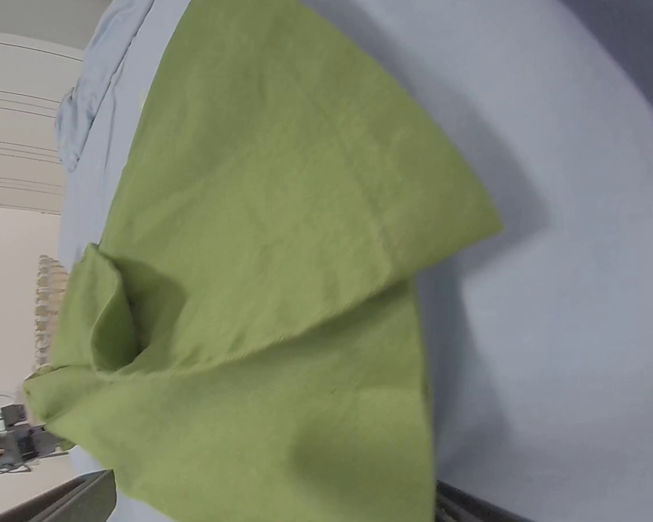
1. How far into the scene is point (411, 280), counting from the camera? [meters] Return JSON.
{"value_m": 0.076}
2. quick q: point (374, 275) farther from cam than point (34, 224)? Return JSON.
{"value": false}
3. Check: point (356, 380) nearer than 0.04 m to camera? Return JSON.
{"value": false}
